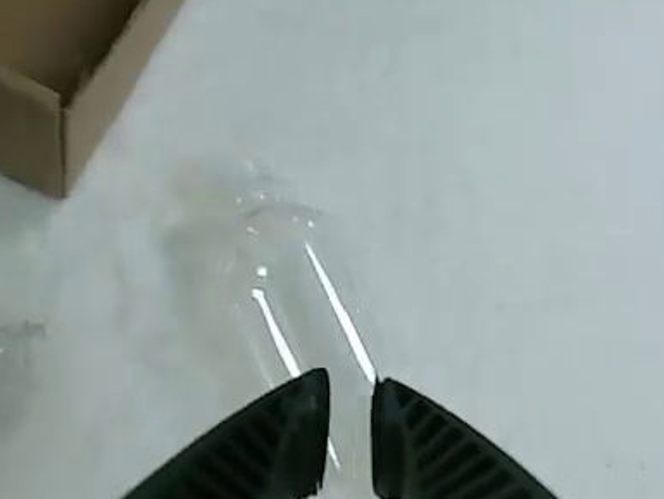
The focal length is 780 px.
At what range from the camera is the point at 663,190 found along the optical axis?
318mm

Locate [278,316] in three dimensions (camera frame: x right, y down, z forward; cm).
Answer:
(-1.7, 2.1, 24.8)

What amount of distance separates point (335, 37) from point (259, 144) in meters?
0.06

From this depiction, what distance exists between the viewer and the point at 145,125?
0.27m

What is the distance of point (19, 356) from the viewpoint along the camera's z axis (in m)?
0.23

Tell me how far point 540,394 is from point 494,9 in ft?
0.56

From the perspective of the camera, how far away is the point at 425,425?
4.57 inches

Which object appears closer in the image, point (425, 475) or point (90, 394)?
point (425, 475)

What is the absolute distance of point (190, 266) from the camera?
248mm

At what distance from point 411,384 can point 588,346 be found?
0.07 metres

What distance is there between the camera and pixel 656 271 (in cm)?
29.9

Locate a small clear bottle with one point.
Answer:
(285, 285)

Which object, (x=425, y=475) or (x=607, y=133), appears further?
(x=607, y=133)

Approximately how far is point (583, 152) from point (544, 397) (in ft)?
0.36

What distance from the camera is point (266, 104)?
0.924 ft

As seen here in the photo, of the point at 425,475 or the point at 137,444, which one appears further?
the point at 137,444

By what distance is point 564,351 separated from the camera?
27.2 centimetres

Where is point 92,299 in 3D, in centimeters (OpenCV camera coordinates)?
(-7.0, 1.5, 23.6)
